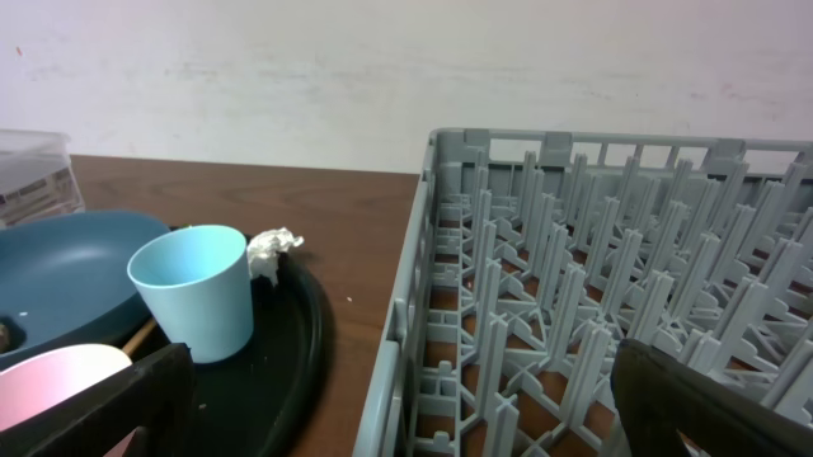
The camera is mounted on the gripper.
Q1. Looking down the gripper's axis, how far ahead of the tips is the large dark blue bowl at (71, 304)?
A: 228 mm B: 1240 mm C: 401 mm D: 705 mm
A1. A

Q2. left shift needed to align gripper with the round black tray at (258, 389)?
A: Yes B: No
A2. A

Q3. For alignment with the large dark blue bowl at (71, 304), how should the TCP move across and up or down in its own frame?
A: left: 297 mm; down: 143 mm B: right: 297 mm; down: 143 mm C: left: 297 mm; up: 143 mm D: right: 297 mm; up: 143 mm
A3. A

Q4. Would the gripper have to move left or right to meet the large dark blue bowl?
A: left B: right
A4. A

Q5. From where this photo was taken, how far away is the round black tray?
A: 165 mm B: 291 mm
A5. B

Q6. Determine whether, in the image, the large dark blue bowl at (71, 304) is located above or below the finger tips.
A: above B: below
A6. A

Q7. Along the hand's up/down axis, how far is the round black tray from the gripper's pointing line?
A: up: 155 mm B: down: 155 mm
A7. B

